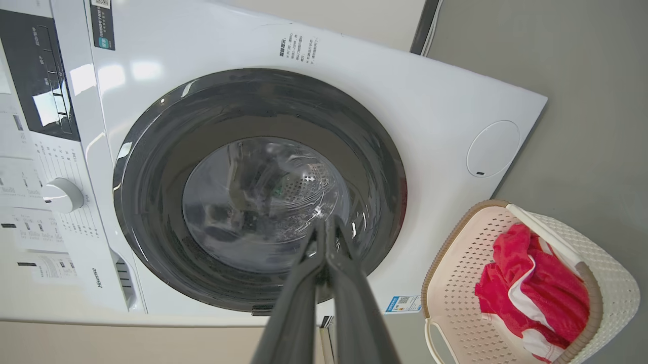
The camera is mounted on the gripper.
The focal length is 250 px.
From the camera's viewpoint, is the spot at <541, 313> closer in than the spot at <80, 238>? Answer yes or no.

Yes.

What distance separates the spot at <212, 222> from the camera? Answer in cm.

50.6 centimeters.

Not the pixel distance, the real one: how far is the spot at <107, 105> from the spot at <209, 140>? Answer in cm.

15.8 centimeters.

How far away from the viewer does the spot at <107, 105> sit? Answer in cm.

36.3 centimeters.

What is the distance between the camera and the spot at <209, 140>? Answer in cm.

39.0 centimeters.

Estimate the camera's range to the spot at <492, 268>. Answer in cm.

47.7 centimeters.

